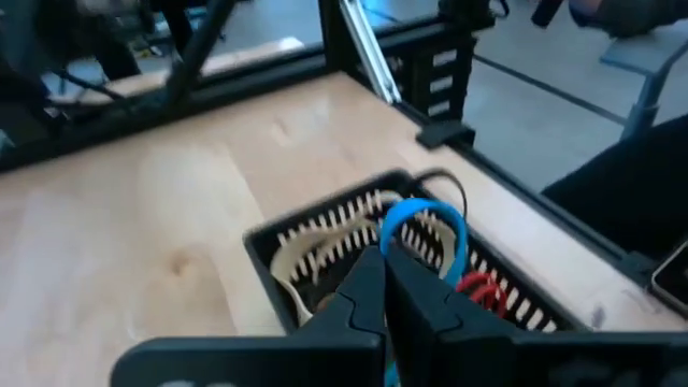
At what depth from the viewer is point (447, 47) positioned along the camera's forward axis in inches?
20.63

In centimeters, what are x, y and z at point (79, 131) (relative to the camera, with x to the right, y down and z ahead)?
(-29.0, -7.2, 37.3)

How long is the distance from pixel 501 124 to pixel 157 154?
169.3 centimetres

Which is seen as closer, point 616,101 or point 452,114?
point 452,114

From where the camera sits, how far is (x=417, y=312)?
68mm

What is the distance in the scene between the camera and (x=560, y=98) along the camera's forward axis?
1858mm

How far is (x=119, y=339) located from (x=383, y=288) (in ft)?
0.70

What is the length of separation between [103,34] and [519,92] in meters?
2.09

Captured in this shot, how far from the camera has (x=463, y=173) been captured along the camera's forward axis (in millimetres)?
304

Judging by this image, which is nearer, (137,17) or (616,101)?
(137,17)

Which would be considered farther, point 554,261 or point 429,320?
point 554,261

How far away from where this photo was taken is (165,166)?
34.5 cm

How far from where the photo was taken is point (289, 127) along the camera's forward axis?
38.1cm

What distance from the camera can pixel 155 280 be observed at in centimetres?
24.4

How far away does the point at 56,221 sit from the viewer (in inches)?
11.65

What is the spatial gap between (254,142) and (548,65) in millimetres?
2361

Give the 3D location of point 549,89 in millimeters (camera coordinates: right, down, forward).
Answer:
(1133, -603, 1928)

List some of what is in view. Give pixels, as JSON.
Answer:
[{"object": "blue rubber band", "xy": [424, 224]}]
